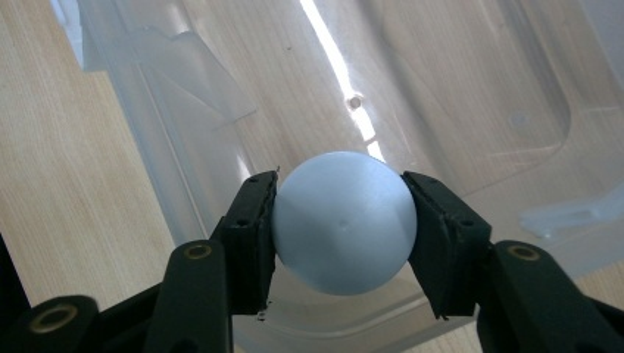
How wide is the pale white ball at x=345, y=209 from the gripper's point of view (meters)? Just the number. 0.039
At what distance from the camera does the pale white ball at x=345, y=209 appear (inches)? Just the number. 3.3
